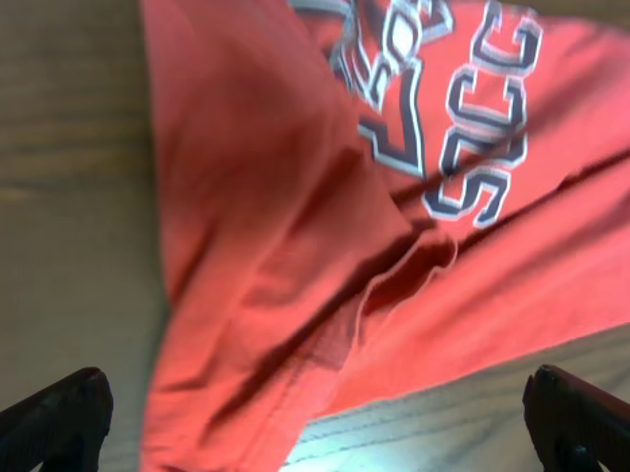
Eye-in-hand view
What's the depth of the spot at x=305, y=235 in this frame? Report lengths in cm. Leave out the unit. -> 21.5
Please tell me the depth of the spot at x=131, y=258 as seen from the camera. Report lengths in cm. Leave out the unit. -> 22.0
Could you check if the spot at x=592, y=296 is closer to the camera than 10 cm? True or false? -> False
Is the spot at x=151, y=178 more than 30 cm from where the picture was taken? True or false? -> False
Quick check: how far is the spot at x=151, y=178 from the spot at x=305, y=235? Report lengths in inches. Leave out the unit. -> 3.3
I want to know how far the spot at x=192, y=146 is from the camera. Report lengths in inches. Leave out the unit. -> 8.3
